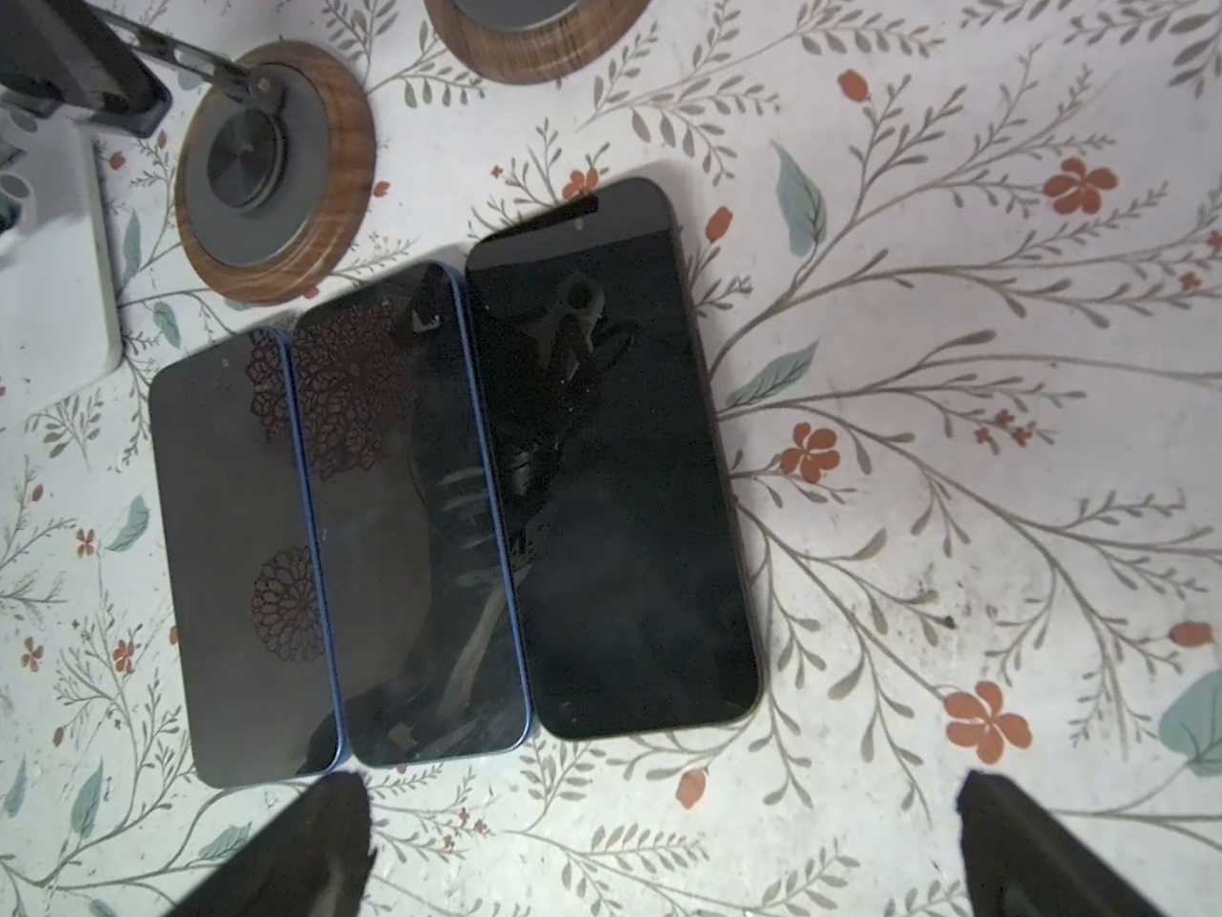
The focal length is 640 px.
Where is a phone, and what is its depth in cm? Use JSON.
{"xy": [638, 646], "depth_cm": 18.1}
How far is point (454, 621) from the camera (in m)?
0.200
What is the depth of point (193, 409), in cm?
23.8
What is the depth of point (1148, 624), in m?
0.150
